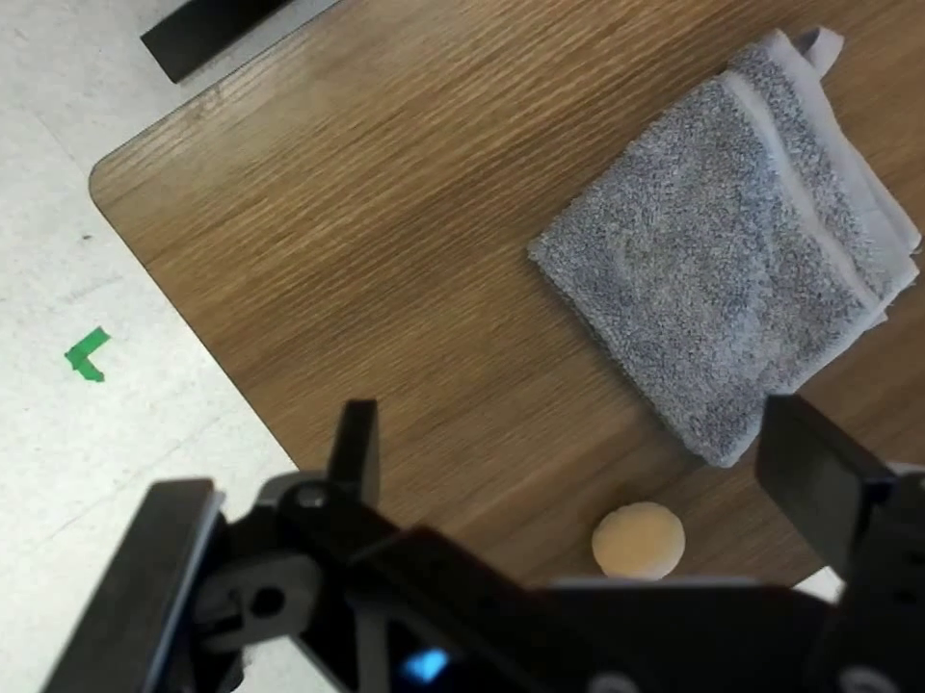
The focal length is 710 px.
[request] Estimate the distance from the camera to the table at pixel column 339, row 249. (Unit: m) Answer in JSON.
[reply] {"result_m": 0.380}
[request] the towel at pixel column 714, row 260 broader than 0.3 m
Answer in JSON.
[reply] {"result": false}
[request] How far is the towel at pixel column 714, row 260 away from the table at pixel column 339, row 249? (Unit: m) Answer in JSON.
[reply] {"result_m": 0.207}
